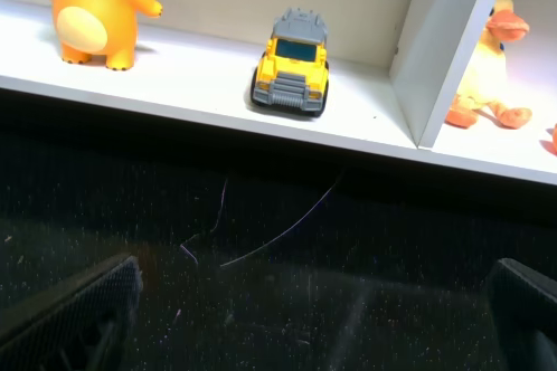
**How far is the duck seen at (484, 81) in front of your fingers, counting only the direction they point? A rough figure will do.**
28cm

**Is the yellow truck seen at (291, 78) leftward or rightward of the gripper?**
Left

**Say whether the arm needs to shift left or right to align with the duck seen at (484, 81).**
Right

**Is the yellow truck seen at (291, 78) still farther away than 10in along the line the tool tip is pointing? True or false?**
False

